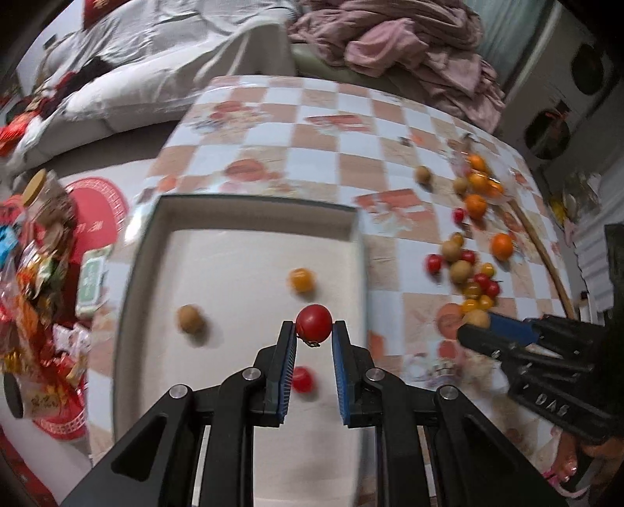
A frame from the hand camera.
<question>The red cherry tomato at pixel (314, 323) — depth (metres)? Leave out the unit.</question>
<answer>0.112</answer>
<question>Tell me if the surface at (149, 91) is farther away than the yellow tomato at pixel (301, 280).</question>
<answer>yep</answer>
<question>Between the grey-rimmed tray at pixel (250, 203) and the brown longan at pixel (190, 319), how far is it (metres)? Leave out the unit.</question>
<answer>0.120</answer>
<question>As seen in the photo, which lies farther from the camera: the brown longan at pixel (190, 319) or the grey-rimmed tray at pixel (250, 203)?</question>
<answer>grey-rimmed tray</answer>
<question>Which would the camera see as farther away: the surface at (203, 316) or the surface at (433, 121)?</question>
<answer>surface at (433, 121)</answer>
